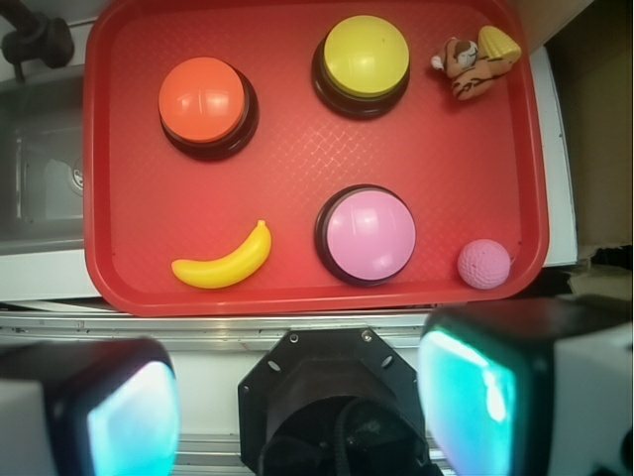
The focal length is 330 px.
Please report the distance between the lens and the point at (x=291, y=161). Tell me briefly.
29.2cm from the camera.
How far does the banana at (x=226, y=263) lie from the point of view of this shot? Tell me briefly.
26.7cm or so.
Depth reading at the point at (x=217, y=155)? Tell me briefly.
Looks like 28.4cm.
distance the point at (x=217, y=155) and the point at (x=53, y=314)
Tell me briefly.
I get 21.5cm.
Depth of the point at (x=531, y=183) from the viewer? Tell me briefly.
Depth: 29.3cm.
